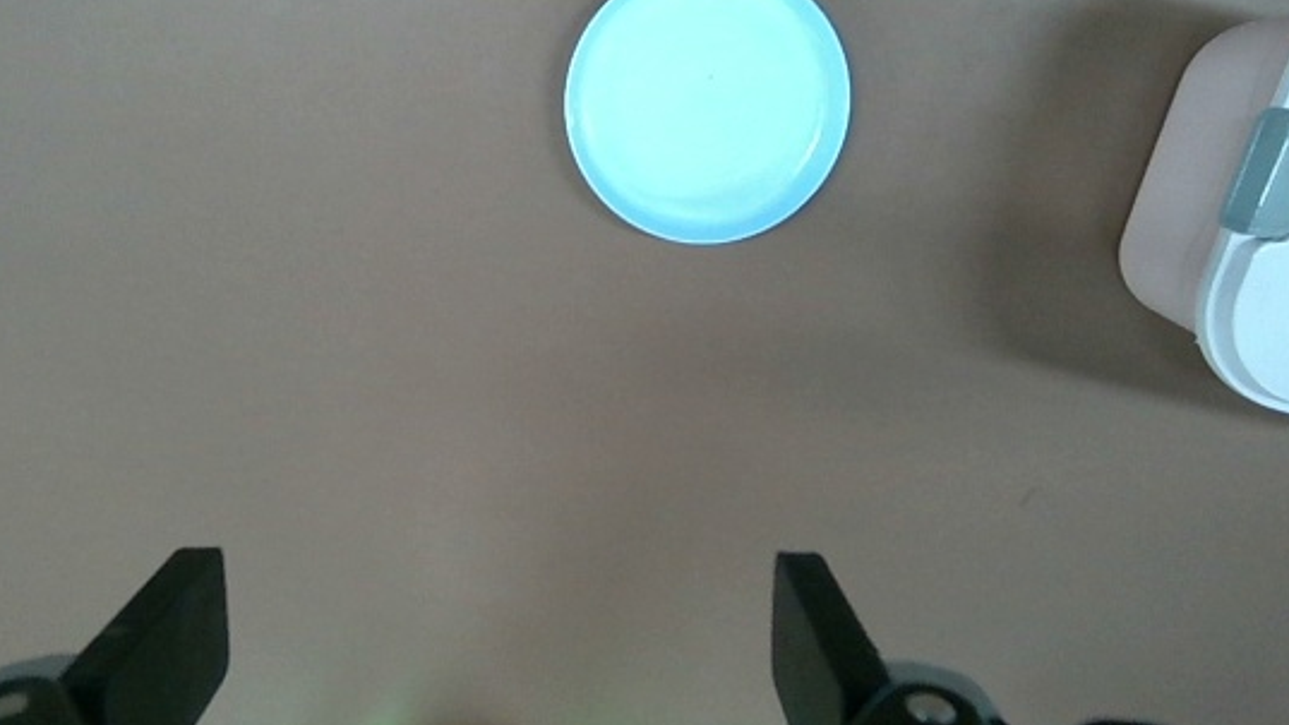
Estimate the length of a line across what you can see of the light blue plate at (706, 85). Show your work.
Actual span ≈ 18.5 cm
Edge pixels: (565, 100), (848, 100)
Span in pixels = 848 - 565 = 283 px
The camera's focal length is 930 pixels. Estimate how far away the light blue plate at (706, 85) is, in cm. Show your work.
Distance = focal length · actual span / span in pixels = 930 · 18.5 / 283 = 60.8 cm
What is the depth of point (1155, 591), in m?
0.683
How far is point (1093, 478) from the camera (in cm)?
66.8
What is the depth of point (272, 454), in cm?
69.2
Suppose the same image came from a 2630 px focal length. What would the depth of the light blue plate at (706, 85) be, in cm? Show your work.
Distance = focal length · actual span / span in pixels = 2630 · 18.5 / 283 = 171.9 cm
